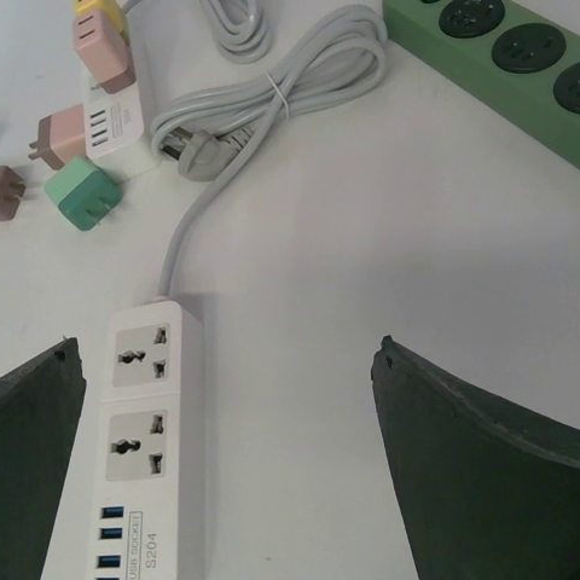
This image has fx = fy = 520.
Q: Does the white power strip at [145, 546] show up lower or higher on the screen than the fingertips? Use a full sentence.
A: The white power strip at [145, 546] is lower in the picture.
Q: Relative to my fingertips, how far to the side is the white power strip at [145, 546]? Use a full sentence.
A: The side offset from the fingertips to the white power strip at [145, 546] works out to 40 millimetres to the left.
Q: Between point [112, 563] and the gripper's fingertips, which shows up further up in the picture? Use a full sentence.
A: In the picture, the gripper's fingertips appear further up.
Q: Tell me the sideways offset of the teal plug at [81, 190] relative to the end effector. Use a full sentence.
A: Compared with the fingertips, the teal plug at [81, 190] sits off to the side by 107 millimetres to the left.
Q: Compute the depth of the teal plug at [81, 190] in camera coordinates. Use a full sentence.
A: In this image, the depth of the teal plug at [81, 190] is roughly 374 millimetres.
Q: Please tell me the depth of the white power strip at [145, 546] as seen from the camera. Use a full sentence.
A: The distance from the camera to the white power strip at [145, 546] comes out to 243 millimetres.
